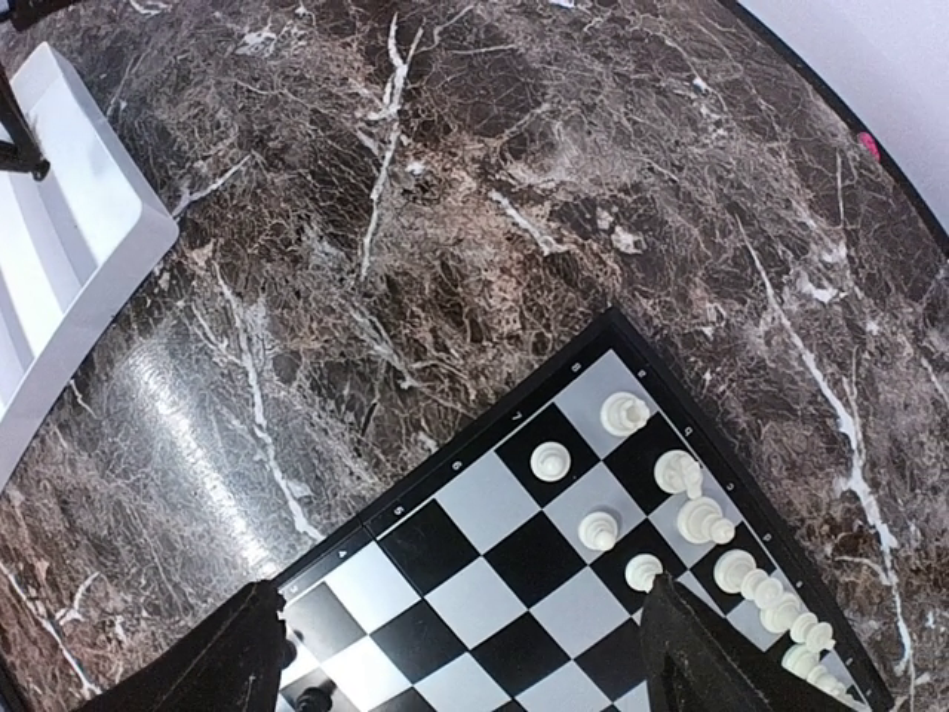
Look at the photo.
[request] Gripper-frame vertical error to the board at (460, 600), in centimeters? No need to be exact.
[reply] down by 9
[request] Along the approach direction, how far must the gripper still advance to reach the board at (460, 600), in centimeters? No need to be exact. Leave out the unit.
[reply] 7
